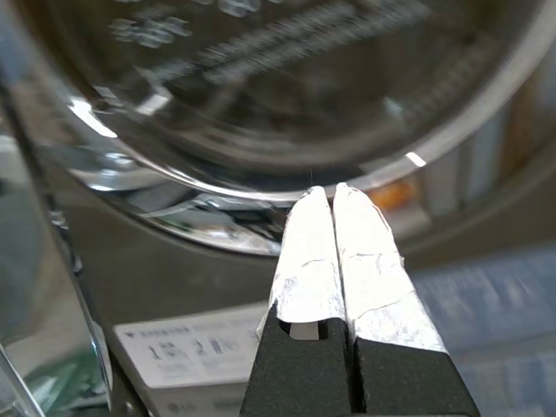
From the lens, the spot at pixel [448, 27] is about 32 centimeters away.
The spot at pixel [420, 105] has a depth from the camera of 34 centimeters.
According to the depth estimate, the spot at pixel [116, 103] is 38 centimeters from the camera.
